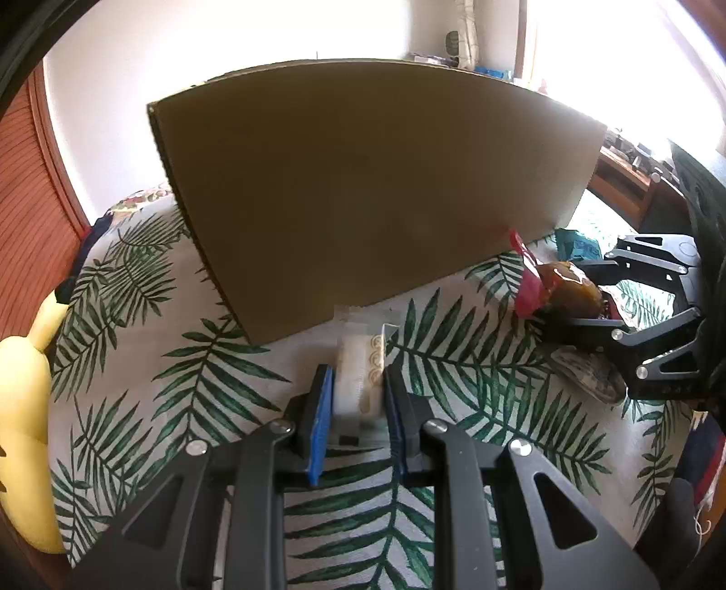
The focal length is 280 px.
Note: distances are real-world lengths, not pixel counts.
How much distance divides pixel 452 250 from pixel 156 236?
0.254 m

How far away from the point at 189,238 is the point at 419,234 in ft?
0.619

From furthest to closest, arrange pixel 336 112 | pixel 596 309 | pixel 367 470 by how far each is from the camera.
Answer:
1. pixel 596 309
2. pixel 367 470
3. pixel 336 112

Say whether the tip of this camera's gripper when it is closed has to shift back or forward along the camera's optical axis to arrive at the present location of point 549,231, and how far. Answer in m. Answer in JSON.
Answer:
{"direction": "forward", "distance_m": 0.073}

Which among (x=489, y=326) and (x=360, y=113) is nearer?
(x=360, y=113)

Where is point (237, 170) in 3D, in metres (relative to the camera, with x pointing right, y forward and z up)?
(-0.036, 0.069, 0.038)

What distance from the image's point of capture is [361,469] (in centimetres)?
10.2

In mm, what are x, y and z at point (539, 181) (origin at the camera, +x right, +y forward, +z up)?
(113, 138, 76)

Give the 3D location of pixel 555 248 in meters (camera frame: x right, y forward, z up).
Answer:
(0.175, 0.203, 0.048)

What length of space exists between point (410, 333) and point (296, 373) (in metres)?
0.062

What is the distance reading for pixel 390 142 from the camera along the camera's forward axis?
8.3cm

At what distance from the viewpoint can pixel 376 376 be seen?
0.378 ft

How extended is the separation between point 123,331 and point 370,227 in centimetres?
17.7

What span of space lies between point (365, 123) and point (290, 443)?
0.101 m

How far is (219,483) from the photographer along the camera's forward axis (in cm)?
6.0

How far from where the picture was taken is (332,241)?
0.107 meters

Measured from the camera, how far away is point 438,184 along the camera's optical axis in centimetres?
10.7

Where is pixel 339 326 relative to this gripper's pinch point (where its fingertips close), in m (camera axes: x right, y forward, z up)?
(-0.010, 0.004, 0.023)

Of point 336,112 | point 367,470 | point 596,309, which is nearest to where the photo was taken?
point 336,112

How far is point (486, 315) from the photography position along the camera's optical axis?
15.4 centimetres

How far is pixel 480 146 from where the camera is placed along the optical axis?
3.90 inches

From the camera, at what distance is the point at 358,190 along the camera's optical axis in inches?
3.71

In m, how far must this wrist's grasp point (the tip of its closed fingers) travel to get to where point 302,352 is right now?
0.031

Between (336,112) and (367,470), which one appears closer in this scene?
(336,112)

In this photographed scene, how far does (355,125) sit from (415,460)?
10.1cm

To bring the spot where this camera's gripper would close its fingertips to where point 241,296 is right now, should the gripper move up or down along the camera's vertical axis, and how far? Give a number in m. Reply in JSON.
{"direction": "up", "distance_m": 0.037}

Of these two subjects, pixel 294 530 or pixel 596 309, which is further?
pixel 596 309
